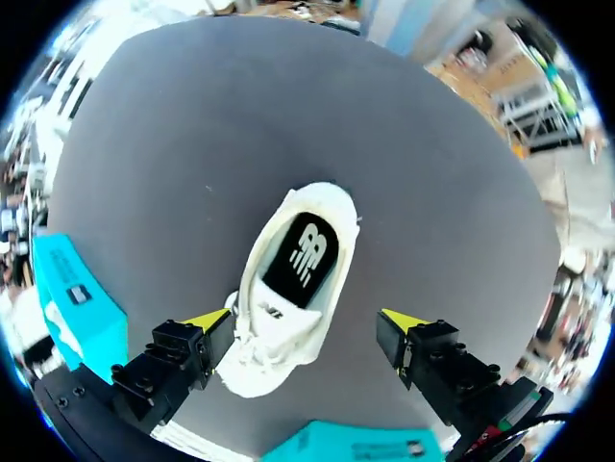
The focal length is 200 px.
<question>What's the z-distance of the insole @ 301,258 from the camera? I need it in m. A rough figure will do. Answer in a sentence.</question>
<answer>The z-distance from the camera to the insole @ 301,258 is 0.20 m.</answer>
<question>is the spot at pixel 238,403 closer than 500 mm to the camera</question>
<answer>yes</answer>
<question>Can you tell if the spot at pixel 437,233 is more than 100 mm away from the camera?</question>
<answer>yes</answer>
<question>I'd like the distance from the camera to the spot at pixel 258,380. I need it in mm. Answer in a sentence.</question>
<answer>Relative to the camera, the spot at pixel 258,380 sits at a depth of 177 mm.</answer>
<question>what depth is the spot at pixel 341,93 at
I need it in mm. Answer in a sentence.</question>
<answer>The distance from the camera to the spot at pixel 341,93 is 226 mm.</answer>
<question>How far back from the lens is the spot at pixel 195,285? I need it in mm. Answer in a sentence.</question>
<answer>The camera is separated from the spot at pixel 195,285 by 248 mm.</answer>
